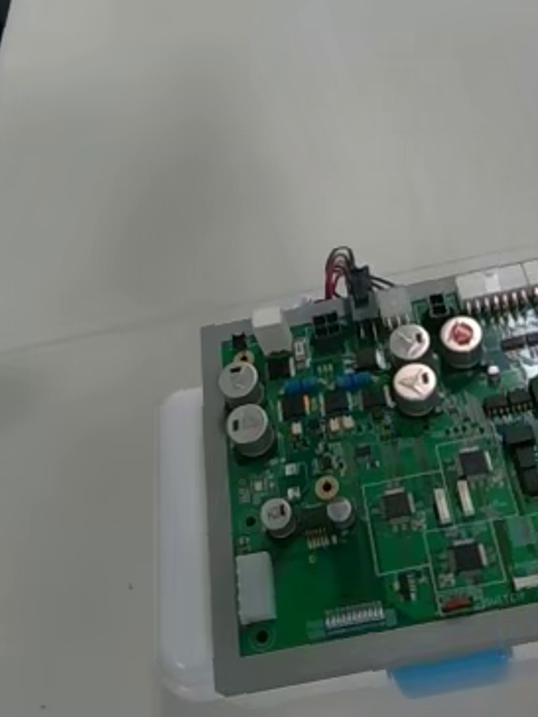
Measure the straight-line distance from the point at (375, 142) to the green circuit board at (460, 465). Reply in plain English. The vector from the point at (375, 142) to the green circuit board at (460, 465) has a length of 38.4 cm.
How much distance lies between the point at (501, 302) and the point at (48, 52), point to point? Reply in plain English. In the real scene, the point at (501, 302) and the point at (48, 52) are separated by 65.3 cm, point to point.
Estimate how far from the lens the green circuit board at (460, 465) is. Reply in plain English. The camera is separated from the green circuit board at (460, 465) by 31.3 cm.
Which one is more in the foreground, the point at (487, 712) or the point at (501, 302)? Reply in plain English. Of the two, the point at (487, 712) and the point at (501, 302), the one nearest the camera is the point at (501, 302).
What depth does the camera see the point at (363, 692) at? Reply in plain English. The estimated depth of the point at (363, 692) from the camera is 41.8 cm.
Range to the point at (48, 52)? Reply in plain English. The distance between the lens and the point at (48, 52) is 81.2 cm.
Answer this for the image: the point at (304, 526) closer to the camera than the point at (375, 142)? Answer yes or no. Yes.
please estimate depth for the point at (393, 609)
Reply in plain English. Relative to the camera, the point at (393, 609) sits at a depth of 29.2 cm.
